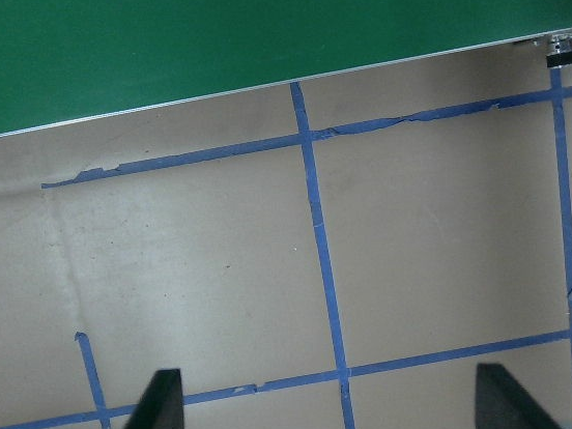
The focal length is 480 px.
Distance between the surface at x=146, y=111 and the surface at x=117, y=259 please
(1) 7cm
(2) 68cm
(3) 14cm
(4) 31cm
3

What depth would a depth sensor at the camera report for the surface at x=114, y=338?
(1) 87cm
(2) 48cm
2

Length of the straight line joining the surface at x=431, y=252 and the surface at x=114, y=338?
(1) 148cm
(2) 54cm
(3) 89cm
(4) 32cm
4

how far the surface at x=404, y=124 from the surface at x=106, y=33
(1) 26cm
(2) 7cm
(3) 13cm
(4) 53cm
1

